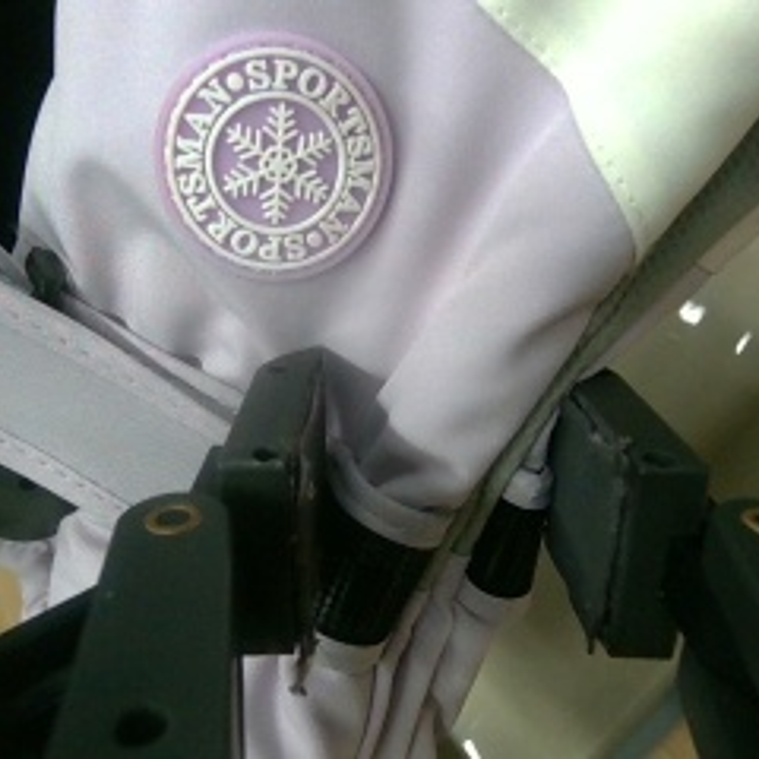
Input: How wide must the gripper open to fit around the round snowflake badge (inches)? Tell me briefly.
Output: I'd estimate 1.1 in.
